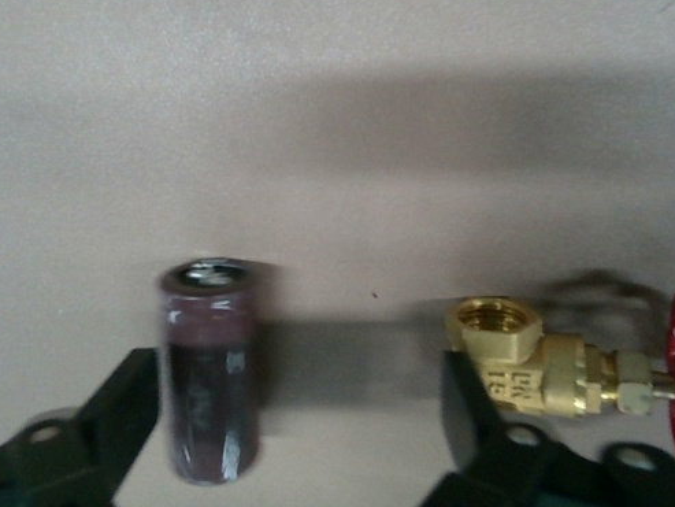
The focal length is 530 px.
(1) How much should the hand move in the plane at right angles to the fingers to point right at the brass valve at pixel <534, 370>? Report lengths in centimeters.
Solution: right 6.4, up 1.4
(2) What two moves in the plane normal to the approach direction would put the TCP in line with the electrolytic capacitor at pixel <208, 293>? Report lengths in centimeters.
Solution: left 2.5, up 3.2
